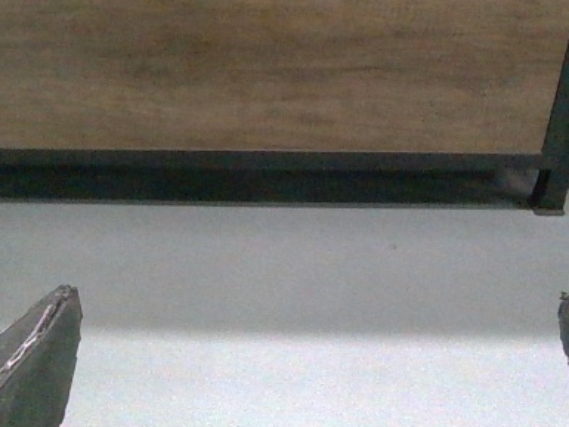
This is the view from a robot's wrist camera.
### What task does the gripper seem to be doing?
No clear task can be seen, as the gripper is not visibly holding anything and only faces a bare pale surface and some furniture.

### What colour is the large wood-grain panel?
Brown

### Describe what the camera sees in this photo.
A piece of furniture with a wood-grain panel and a dark frame stands at the top of the view, with a narrow dark gap beneath it. In front of it is a plain pale surface, brighter towards the bottom of the photo. A dark grey gripper finger shows at the lower left, and a sliver of something dark is at the right edge.

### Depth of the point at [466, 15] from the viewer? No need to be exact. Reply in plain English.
The camera sees the point at [466, 15] at a depth of 835 millimeters.

